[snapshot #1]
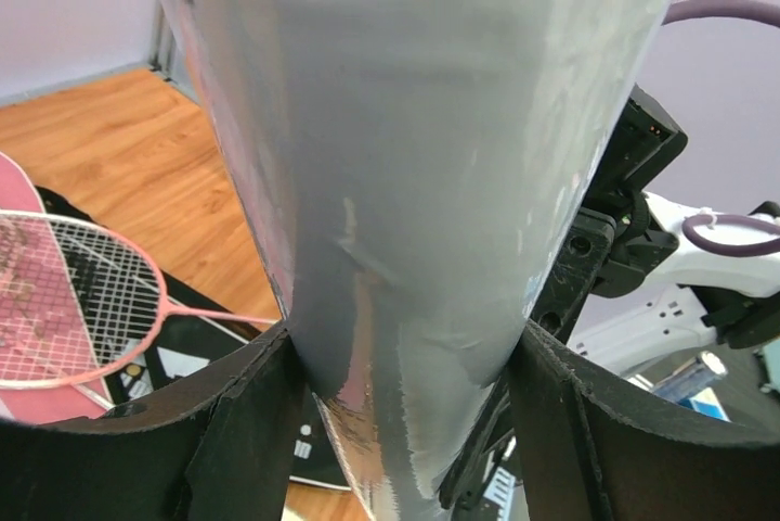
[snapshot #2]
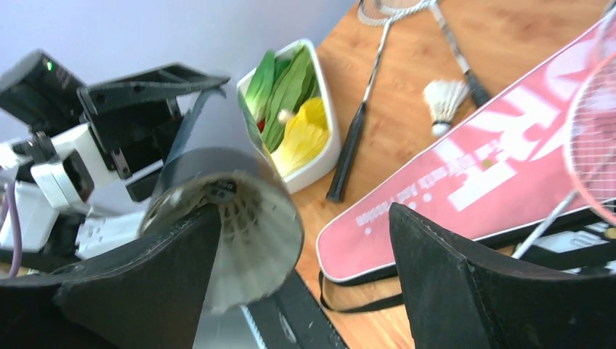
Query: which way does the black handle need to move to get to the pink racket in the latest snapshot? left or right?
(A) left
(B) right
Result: B
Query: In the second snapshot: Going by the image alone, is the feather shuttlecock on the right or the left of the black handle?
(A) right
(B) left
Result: A
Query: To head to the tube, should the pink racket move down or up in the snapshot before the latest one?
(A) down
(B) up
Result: B
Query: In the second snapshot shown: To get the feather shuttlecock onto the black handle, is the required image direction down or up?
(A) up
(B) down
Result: B
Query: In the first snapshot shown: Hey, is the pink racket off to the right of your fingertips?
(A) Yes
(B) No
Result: B
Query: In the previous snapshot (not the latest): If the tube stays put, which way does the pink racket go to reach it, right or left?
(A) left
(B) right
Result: B
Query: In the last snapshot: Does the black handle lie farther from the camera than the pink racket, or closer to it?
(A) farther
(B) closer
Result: A
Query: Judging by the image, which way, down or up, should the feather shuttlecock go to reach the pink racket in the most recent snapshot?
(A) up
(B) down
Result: B
